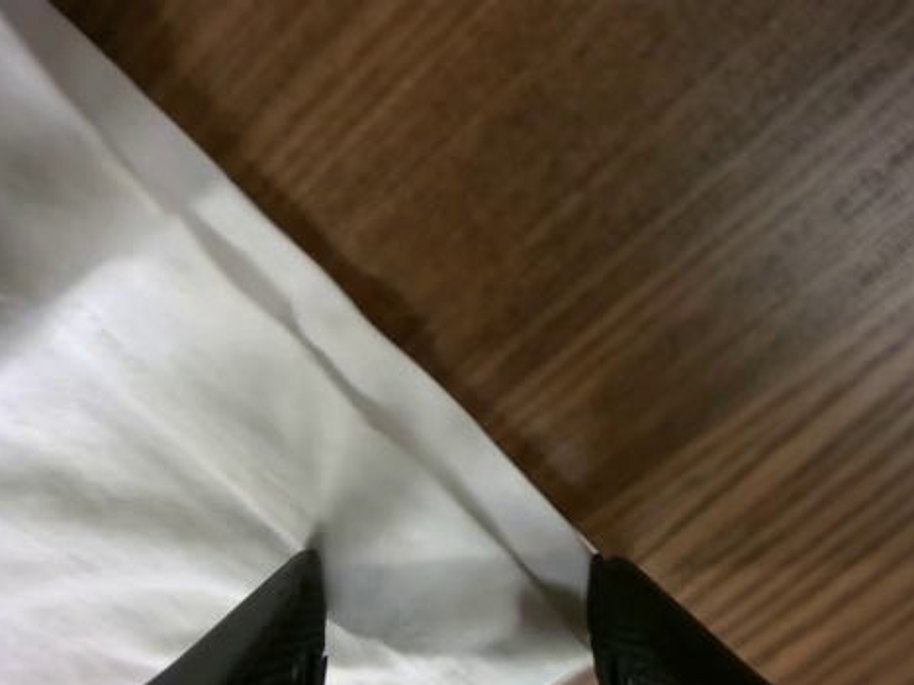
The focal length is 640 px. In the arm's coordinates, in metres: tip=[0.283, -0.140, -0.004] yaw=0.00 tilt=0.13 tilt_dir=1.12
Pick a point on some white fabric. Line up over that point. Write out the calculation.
White fabric: at (139, 411)
Going straight down, the gripper lands at: (468, 557)
Offset right in the image ≈ -0.049 m
Offset up in the image ≈ 0.024 m
Image right, in the arm's axes = (cos(yaw), sin(yaw)) = (cos(0.00), sin(0.00)) = (1.000, 0.000)
Image up, in the arm's axes = (-sin(yaw), cos(yaw)) = (0.000, 1.000)
Move = offset right × image right + offset up × image up = -0.049 × (1.000, 0.000) + 0.024 × (0.000, 1.000) = (-0.049, 0.024) m
New position = tip + move = (0.283, -0.140) + (-0.049, 0.024) = (0.234, -0.116) m
Length of the move = √((-0.049)² + 0.024²) = 0.055 m
Lined up already (within 0.02 m)? 0.055 ≥ 0.02, so no
